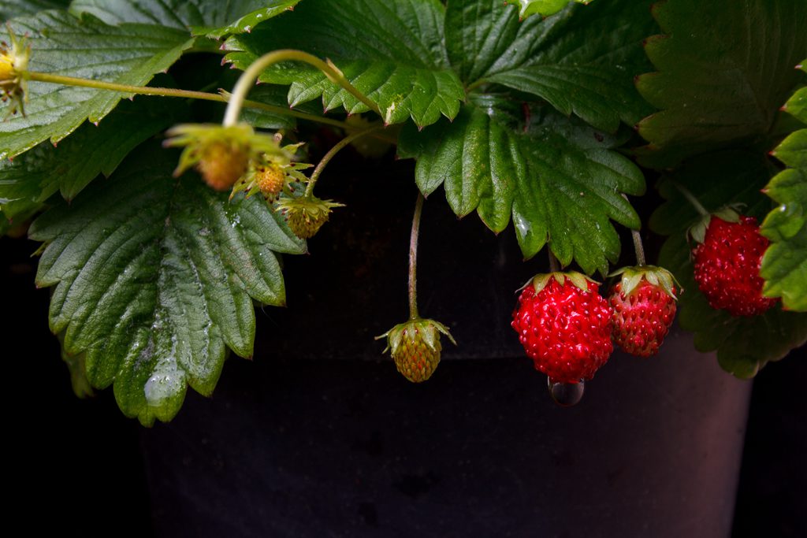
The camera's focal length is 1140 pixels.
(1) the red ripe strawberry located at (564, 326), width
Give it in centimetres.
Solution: Roughly 1.3 centimetres.
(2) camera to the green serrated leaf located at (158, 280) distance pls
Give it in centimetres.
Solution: Roughly 17.6 centimetres.
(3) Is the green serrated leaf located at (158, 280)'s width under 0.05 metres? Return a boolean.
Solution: True
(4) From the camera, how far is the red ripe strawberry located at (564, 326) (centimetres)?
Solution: Roughly 16.0 centimetres.
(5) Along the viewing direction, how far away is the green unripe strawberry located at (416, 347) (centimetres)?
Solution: Roughly 16.4 centimetres.
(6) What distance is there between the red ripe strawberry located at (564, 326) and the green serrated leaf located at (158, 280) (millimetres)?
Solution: Roughly 62 millimetres.
